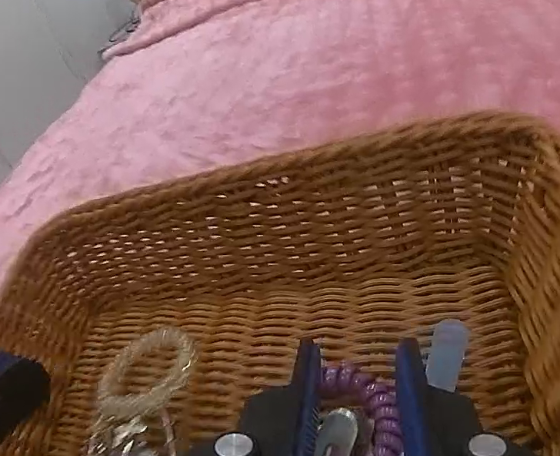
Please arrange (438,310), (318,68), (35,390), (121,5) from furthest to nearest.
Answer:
(121,5) > (318,68) > (438,310) > (35,390)

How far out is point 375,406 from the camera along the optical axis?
5.83 inches

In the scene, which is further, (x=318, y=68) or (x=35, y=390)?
(x=318, y=68)

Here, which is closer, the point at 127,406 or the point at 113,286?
the point at 127,406

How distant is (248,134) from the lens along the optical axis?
0.381m

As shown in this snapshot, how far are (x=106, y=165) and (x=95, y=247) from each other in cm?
22.3

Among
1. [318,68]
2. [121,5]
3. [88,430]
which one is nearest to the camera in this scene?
[88,430]

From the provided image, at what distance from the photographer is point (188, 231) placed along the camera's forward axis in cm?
23.7

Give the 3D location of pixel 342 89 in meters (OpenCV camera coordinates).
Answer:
(0.050, -0.115, 0.382)

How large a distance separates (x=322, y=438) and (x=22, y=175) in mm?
570

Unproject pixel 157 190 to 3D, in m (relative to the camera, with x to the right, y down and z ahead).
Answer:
(-0.063, -0.019, 0.237)

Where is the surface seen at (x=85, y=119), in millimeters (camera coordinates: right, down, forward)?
(-276, -151, 616)

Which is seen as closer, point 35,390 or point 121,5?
point 35,390

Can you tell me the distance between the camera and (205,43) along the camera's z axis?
2.157ft

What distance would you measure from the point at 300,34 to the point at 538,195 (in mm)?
441

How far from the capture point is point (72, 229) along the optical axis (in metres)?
0.259

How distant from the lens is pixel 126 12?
5.955 ft

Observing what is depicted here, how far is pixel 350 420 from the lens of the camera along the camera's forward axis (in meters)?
0.145

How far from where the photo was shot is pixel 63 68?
1.487 meters

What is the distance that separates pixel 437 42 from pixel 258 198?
0.908 feet

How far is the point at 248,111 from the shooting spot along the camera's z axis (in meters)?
0.417

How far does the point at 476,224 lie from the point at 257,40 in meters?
0.467

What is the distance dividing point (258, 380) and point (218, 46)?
1.741 feet
